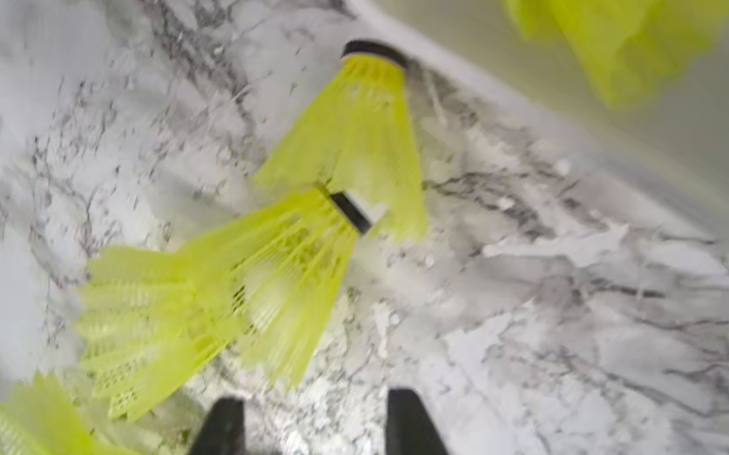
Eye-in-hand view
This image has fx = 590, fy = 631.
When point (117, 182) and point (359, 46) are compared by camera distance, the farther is point (117, 182).
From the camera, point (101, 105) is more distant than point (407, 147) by 79 mm.
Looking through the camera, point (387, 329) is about 240 mm away.
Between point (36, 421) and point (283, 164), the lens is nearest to point (283, 164).
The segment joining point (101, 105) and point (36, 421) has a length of 138 mm.
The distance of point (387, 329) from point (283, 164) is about 76 mm.
